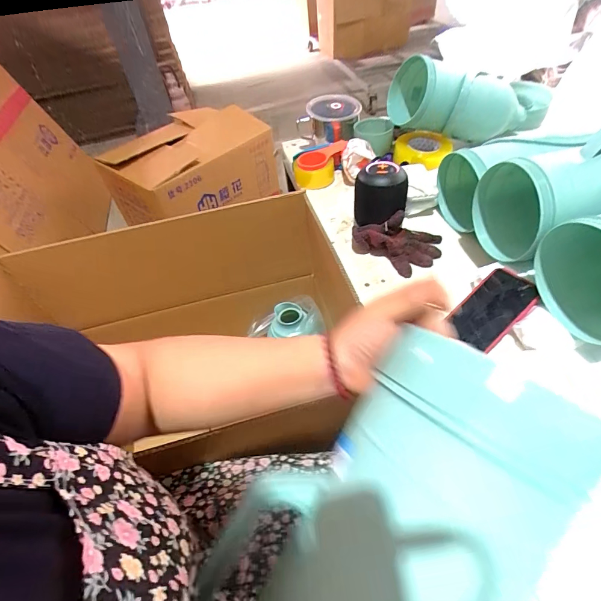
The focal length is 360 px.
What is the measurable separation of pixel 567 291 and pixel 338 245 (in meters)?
0.413

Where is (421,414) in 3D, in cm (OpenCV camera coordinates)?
(7.3, 6.8, 21.4)

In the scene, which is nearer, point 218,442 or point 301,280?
point 218,442

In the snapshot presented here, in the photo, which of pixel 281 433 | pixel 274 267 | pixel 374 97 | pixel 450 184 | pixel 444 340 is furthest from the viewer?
pixel 374 97

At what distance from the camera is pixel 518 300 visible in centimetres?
57.0

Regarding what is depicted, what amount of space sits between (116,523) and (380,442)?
160mm

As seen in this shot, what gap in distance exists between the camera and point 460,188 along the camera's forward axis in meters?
0.784

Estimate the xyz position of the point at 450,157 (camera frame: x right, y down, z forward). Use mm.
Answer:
(303, -290, 720)

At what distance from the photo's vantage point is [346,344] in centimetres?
30.0

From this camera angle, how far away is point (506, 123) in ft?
3.067

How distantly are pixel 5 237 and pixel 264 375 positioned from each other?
1.535 metres

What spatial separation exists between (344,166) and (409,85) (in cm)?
24.8

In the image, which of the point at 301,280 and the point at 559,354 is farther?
the point at 301,280

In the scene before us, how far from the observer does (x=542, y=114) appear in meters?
1.010

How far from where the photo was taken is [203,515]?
15.56 inches

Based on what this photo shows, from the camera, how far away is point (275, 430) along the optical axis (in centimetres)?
49.0

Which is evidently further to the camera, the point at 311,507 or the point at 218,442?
the point at 218,442

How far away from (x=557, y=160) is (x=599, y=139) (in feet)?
0.193

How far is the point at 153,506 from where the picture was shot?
0.751 ft

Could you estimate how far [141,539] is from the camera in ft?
0.669

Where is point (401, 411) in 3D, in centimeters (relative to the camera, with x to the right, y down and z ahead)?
(6.4, 7.0, 22.5)

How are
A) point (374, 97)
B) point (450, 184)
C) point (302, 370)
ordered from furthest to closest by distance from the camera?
1. point (374, 97)
2. point (450, 184)
3. point (302, 370)

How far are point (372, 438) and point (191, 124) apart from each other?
1.886 m
